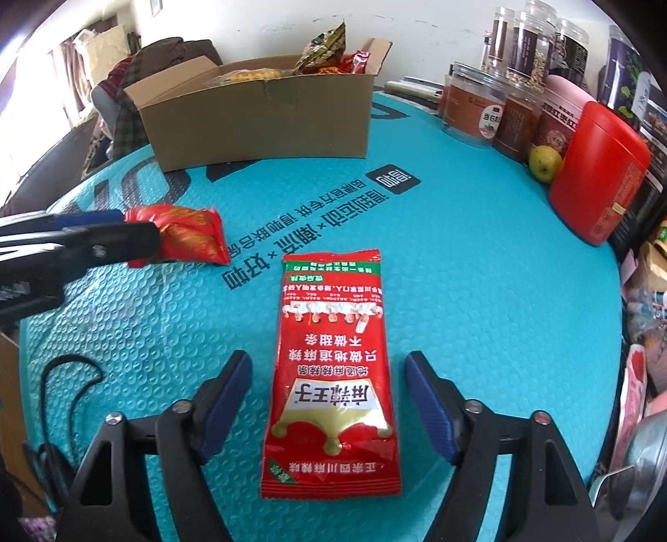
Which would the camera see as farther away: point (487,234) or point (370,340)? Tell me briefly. It would be point (487,234).
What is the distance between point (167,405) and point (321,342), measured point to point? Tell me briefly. I get 9.0 cm.
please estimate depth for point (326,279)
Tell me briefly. 13.6 cm, roughly.
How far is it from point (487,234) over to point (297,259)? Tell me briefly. roughly 14.8 cm
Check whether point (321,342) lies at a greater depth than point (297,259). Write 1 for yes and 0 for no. 0
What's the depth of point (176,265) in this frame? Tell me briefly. Point (176,265) sits about 15.5 cm away.
